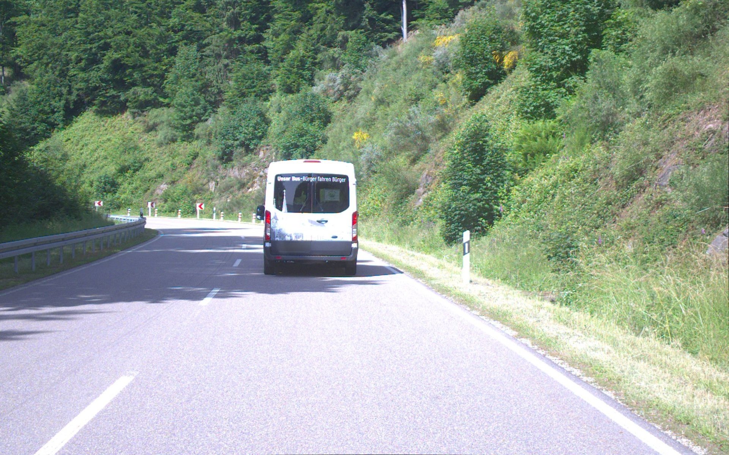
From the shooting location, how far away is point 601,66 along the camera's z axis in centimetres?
3985

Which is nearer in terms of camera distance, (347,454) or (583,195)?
(347,454)

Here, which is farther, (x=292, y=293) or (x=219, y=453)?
(x=292, y=293)

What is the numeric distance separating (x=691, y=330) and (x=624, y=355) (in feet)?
8.13

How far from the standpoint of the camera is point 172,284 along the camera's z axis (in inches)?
960

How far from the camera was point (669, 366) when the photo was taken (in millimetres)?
12062

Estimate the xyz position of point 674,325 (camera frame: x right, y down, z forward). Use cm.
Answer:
(387, 126, 1612)

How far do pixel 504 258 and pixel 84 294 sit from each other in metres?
12.9

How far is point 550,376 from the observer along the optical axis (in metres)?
11.7

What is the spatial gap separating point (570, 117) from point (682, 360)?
3076 cm

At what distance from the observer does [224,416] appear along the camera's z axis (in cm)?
949

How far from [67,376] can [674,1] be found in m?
32.6

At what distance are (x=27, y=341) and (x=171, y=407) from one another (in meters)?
5.35

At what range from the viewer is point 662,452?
8203 millimetres

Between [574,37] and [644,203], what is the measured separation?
17973 millimetres

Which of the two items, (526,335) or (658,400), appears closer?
(658,400)

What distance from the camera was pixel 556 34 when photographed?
45.8 meters

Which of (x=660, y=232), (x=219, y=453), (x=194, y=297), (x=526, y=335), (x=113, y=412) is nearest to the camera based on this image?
(x=219, y=453)

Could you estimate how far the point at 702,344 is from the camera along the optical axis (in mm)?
15002

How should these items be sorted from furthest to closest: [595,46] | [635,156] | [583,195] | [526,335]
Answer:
[595,46] > [583,195] > [635,156] > [526,335]

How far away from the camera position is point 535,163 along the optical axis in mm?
43863

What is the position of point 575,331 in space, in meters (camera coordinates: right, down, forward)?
(2.55, 1.29, 15.54)

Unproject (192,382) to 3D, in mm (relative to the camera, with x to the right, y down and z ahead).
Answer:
(-1475, 1383, 11330)
